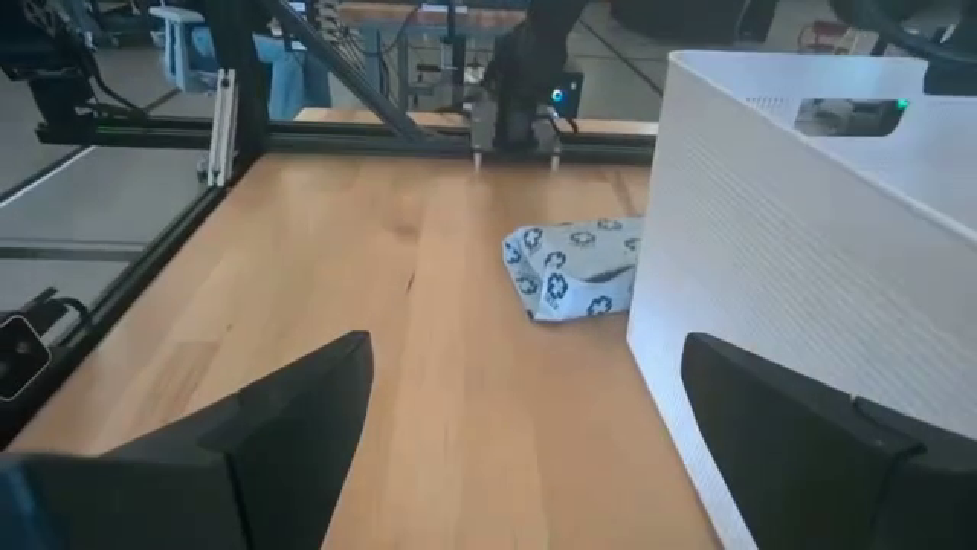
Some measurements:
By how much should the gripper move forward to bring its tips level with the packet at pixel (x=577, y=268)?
0.285 meters
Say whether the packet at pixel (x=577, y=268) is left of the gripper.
No
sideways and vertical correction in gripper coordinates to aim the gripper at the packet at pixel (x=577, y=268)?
Right 0.064 meters / down 0.084 meters
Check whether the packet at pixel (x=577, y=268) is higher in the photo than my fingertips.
Yes
